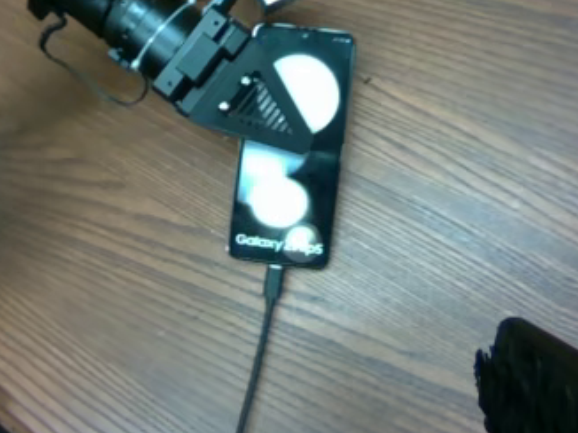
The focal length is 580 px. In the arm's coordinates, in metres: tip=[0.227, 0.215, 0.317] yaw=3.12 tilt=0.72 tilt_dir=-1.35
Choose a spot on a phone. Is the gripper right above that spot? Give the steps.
Phone: at (284, 199)
Going straight down, the gripper lands at: (333, 306)
Offset right in the picture ≈ -0.032 m
Offset up in the picture ≈ 0.075 m
Picture right, in the arm's axes = (cos(yaw), sin(yaw)) = (cos(3.12), sin(3.12)) = (-1.000, 0.022)
Picture up, in the arm's axes = (-sin(yaw), cos(yaw)) = (-0.022, -1.000)
Move = offset right · picture right + offset up · picture up = -0.032 · (-1.000, 0.022) + 0.075 · (-0.022, -1.000) = (0.030, -0.076) m
New position = tip + move = (0.227, 0.215) + (0.030, -0.076) = (0.257, 0.139) m
Distance to move = √(0.030² + (-0.076)²) = 0.082 m
Lined up (within 0.02 m)? 0.082 ≥ 0.02, so no
